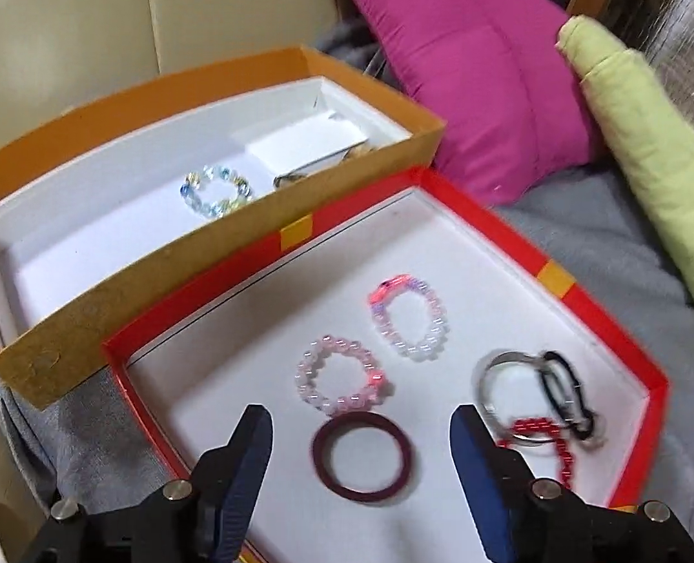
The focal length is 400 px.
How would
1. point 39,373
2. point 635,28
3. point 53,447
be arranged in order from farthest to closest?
point 635,28, point 53,447, point 39,373

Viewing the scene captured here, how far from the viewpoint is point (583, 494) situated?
7.07 inches

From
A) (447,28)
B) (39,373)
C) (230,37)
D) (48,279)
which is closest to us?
(39,373)

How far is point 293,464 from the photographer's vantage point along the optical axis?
6.99 inches

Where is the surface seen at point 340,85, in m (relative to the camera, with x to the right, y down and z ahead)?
(-0.007, -0.196, 0.361)

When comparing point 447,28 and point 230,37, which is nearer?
point 447,28

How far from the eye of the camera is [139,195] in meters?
0.269

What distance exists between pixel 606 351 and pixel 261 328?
24.5 centimetres

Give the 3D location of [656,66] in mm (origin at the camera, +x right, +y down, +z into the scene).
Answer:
(737, -546, 634)

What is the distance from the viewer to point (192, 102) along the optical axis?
1.043ft

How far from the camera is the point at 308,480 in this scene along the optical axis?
173 mm

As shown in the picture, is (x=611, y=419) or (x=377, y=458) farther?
(x=611, y=419)

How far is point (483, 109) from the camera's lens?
328mm

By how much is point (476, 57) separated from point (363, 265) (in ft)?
0.800

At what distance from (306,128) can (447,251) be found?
175 mm

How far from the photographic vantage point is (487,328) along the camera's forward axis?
0.808ft

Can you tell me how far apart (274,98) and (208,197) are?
124mm

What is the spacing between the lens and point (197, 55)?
335 mm

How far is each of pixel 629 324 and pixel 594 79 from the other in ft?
0.854

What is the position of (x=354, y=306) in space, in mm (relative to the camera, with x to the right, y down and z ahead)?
(4, 15, 241)

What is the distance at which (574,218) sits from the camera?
36.9cm

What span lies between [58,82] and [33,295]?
0.709 ft

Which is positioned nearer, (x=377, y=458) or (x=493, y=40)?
(x=377, y=458)
